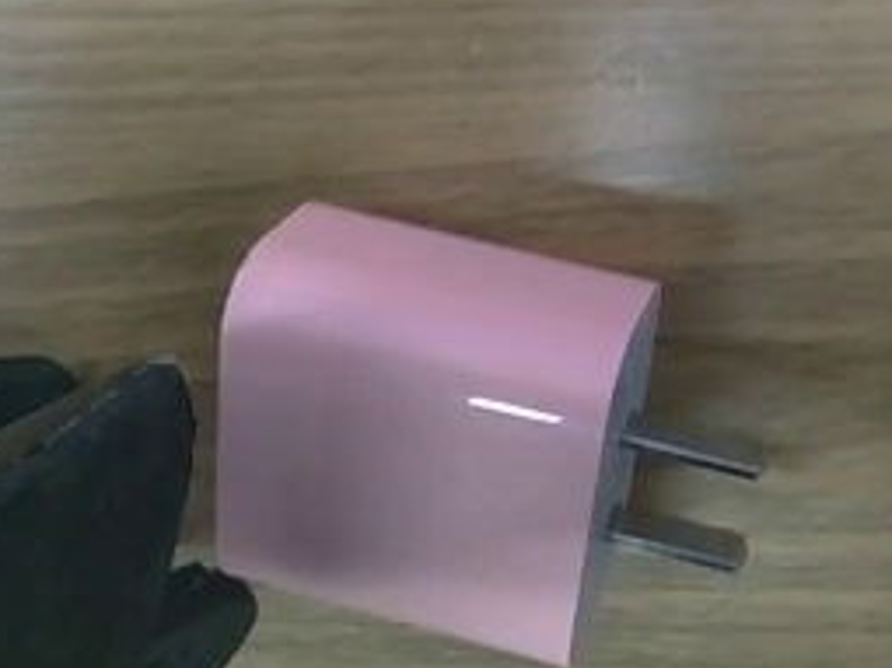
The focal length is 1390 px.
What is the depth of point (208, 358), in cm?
18.0
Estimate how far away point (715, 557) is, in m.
0.161
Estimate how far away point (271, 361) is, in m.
0.144
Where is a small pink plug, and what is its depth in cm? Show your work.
Location: (439, 477)
Opposite edges: (438, 631), (527, 253)
Span in pixels = √((527 − 438)² + (631 − 253)²) = 388 px
Physical span ≈ 4.2 cm
Distance = focal length × physical span / span in pixels = 1390 × 4.2 / 388 = 15.0 cm
